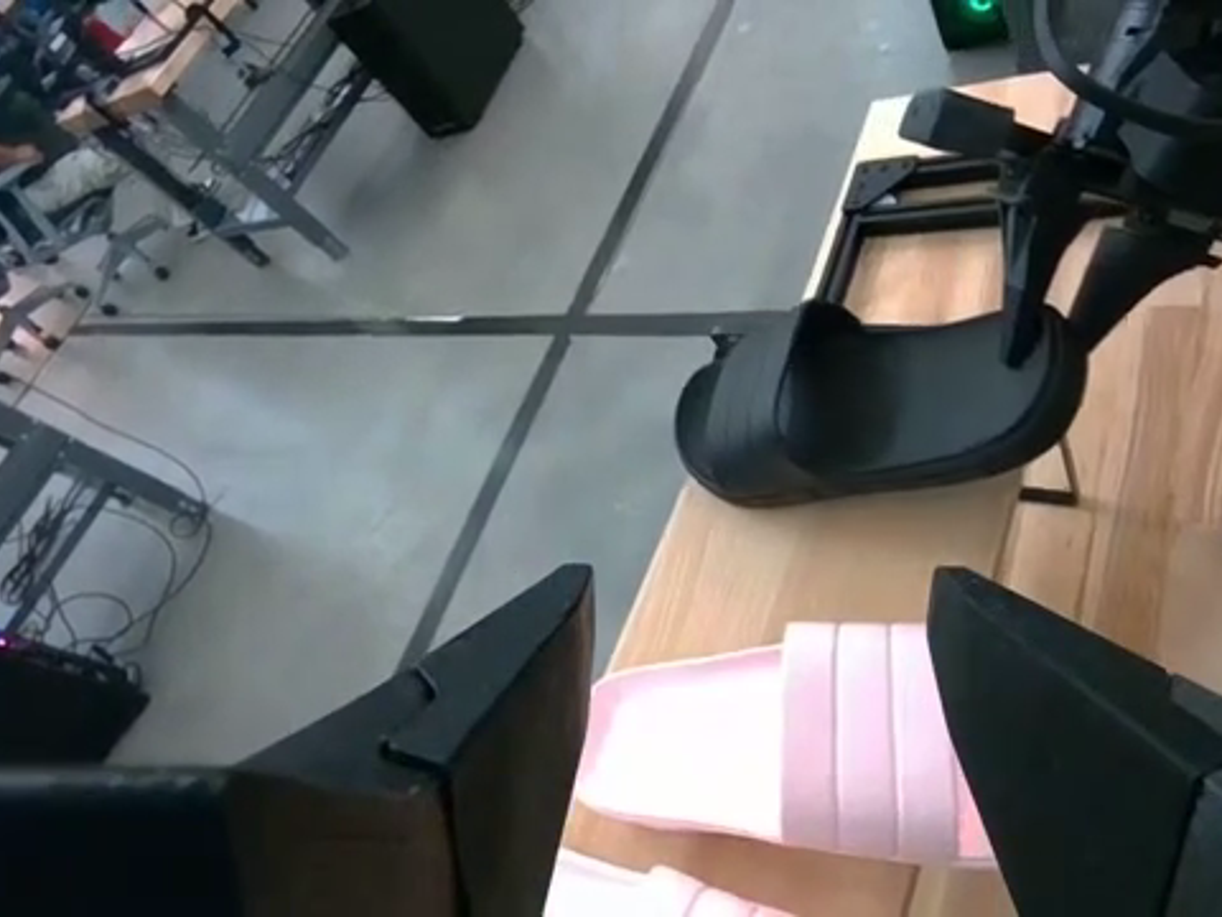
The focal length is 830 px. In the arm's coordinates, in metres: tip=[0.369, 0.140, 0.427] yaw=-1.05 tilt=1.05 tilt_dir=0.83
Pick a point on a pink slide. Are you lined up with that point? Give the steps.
Pink slide: at (813, 788)
Spot straight below the gripper: below the image
Error right in the image ≈ -0.088 m
Error up in the image ≈ 0.042 m
Image right, in the arm's axes = (cos(yaw), sin(yaw)) = (cos(-1.05), sin(-1.05)) = (0.498, -0.867)
Image up, in the arm's axes = (-sin(yaw), cos(yaw)) = (0.867, 0.498)
Move = error right * image right + error up * image up = -0.088 * (0.498, -0.867) + 0.042 * (0.867, 0.498) = (-0.007, 0.097) m
Target = tip + move = (0.369, 0.140) + (-0.007, 0.097) = (0.362, 0.237) m
Distance to move = sqrt((-0.007)^2 + 0.097^2) = 0.097 m
Lined up (within 0.02 m)? 0.097 >= 0.02, so no
